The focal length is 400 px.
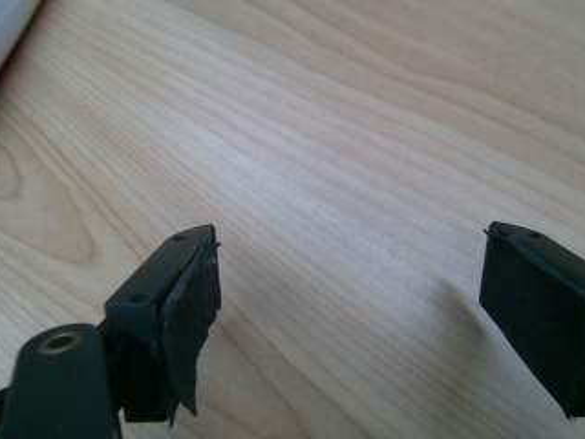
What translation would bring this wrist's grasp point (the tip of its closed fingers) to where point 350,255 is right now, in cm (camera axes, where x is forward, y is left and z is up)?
(0.7, -0.1, -0.4)

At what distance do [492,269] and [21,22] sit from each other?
0.618ft

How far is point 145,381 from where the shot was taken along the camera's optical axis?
65 mm

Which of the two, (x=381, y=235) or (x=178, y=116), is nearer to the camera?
(x=381, y=235)

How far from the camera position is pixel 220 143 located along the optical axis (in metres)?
0.14

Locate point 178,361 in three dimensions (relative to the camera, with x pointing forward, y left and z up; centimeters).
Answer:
(6.8, 1.9, -2.4)

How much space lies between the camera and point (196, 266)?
79mm

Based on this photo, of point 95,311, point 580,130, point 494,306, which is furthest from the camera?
point 580,130

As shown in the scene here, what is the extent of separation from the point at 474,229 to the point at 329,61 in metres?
0.09

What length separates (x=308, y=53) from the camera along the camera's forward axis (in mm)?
157

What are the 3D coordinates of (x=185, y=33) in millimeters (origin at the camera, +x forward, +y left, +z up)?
(164, 43, 76)

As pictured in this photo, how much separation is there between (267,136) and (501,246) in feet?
0.28

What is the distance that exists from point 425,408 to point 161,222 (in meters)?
0.09

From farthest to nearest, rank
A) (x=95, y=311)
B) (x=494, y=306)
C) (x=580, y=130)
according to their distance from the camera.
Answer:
(x=580, y=130) → (x=95, y=311) → (x=494, y=306)

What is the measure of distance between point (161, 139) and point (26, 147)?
0.05m

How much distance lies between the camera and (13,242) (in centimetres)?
12.5

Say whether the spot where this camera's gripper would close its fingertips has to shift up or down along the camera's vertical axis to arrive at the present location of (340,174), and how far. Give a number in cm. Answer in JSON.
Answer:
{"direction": "up", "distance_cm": 2.1}

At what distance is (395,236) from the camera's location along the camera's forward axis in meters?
0.12

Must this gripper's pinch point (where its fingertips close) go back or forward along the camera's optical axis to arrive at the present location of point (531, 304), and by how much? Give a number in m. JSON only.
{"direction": "back", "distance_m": 0.039}

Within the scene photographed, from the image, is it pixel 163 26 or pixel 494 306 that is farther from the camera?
pixel 163 26

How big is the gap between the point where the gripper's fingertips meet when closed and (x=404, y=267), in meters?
0.02

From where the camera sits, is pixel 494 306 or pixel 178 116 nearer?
pixel 494 306

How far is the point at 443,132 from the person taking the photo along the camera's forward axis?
13.7 cm

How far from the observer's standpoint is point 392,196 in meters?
0.13

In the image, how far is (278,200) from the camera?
0.13 m

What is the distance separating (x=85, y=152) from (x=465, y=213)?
0.13 meters

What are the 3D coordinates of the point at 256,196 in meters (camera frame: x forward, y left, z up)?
(0.129, 0.011, 0.007)
